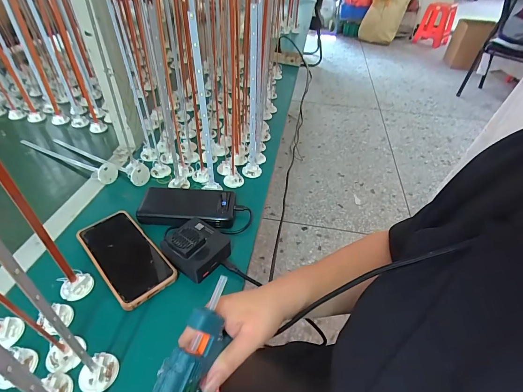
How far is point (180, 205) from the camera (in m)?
0.492
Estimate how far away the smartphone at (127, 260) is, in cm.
43.2
